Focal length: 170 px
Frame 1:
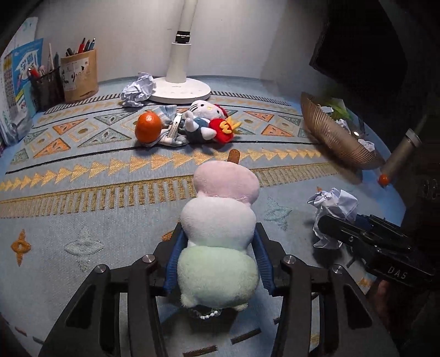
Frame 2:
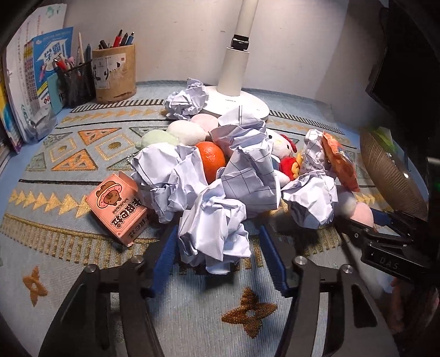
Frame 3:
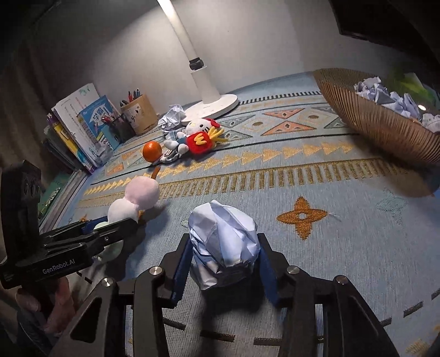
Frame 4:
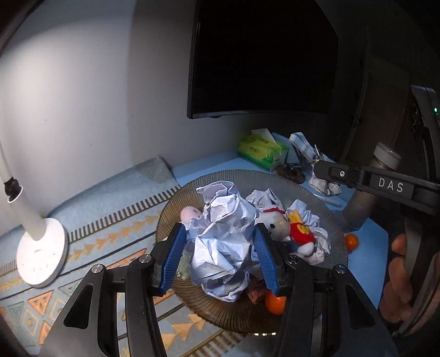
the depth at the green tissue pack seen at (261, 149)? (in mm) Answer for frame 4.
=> 470 millimetres
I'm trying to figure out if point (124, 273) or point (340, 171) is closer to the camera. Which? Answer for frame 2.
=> point (124, 273)
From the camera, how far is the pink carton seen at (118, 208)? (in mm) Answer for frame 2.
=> 116 millimetres
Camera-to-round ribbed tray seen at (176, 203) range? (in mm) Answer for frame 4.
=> 230 millimetres
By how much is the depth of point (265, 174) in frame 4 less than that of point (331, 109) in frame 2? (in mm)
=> 86 millimetres
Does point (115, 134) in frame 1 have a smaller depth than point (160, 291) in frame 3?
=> no
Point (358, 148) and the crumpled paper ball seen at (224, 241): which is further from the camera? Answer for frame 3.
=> point (358, 148)
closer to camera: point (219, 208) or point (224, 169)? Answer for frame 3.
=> point (219, 208)
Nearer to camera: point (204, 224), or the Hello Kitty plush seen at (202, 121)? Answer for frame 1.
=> point (204, 224)
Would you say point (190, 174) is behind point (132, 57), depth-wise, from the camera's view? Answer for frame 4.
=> yes
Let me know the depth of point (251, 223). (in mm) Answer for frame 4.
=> 119 millimetres
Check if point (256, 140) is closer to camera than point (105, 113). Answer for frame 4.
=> no
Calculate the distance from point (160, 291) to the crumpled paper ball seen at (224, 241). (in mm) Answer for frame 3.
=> 47 millimetres
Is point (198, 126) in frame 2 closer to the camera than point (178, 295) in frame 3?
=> no
